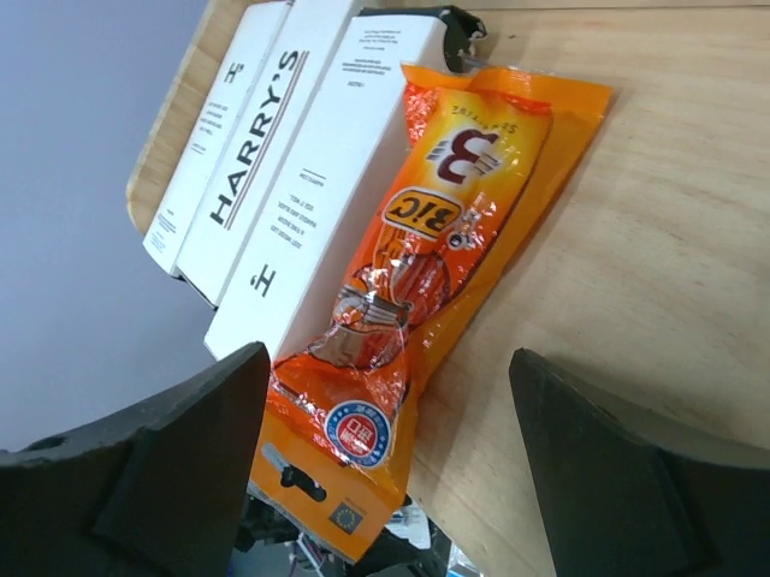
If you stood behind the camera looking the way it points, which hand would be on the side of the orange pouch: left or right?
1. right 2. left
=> 1
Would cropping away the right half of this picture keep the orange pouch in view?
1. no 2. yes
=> 1
